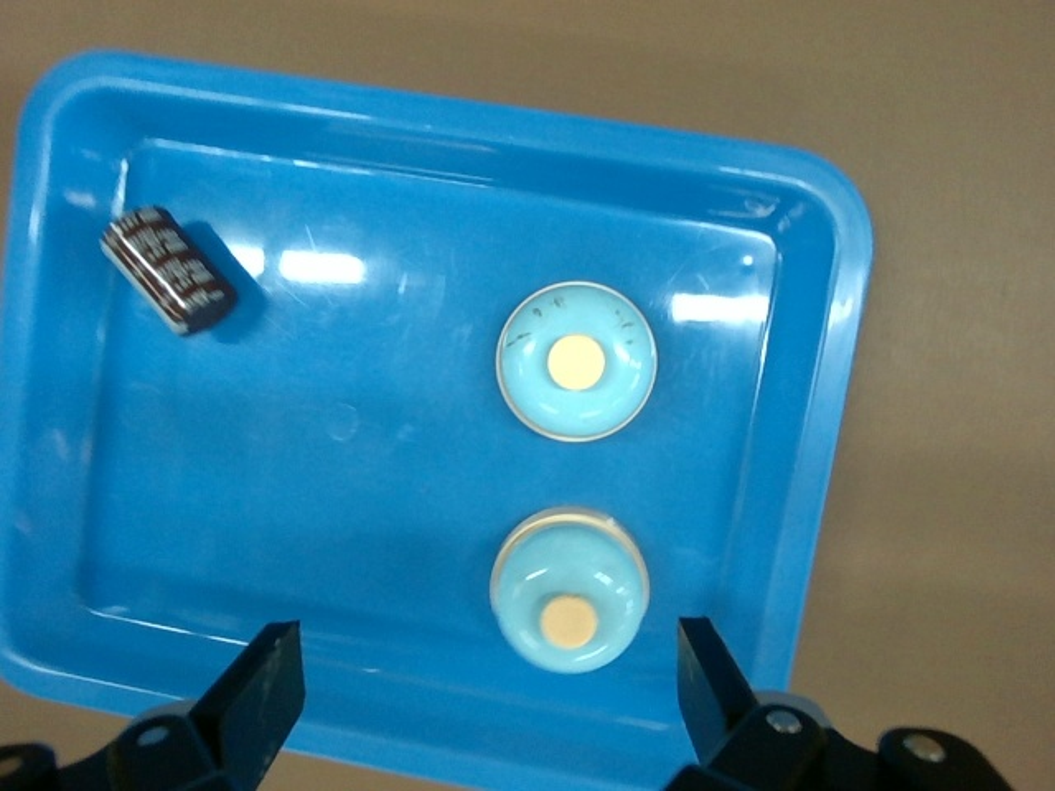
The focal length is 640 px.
Prompt: The bells width in m? A rough figure will do. Format: JSON
Response: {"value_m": 0.06}

